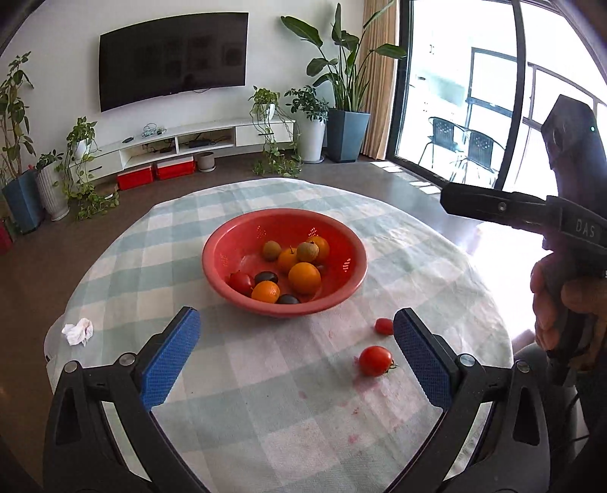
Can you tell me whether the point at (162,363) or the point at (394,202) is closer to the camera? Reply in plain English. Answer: Of the two, the point at (162,363) and the point at (394,202), the one nearest the camera is the point at (162,363).
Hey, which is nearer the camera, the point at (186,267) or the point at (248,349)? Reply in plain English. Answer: Measured from the camera, the closer of the point at (186,267) and the point at (248,349) is the point at (248,349).
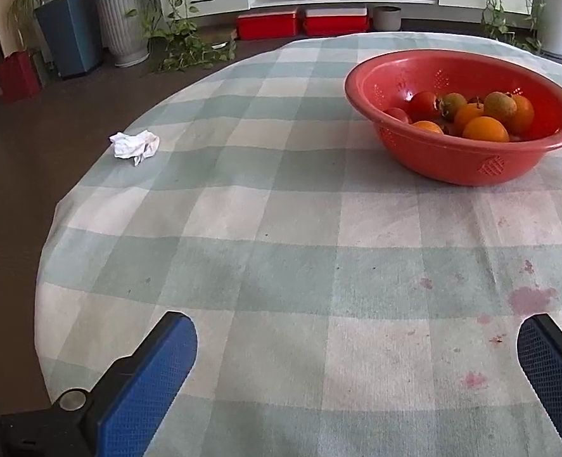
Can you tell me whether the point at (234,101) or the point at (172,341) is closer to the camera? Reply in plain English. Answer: Of the two, the point at (234,101) and the point at (172,341), the one nearest the camera is the point at (172,341).
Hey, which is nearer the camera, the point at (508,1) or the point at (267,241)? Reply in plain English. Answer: Measured from the camera, the closer of the point at (508,1) and the point at (267,241) is the point at (267,241).
